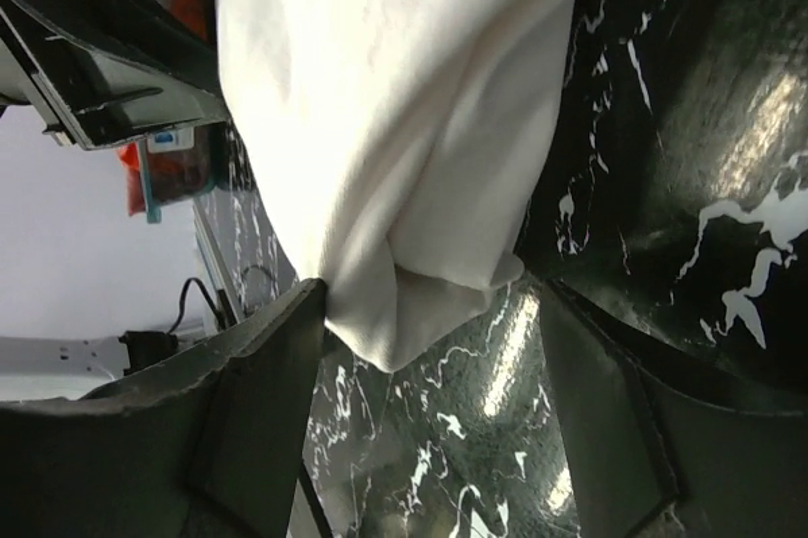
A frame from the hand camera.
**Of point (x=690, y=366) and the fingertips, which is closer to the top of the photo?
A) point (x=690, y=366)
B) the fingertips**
B)

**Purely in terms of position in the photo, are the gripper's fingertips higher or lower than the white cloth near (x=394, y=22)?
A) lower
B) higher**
A)

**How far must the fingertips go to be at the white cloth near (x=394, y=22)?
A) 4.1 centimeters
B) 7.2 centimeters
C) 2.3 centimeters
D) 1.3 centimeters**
B)

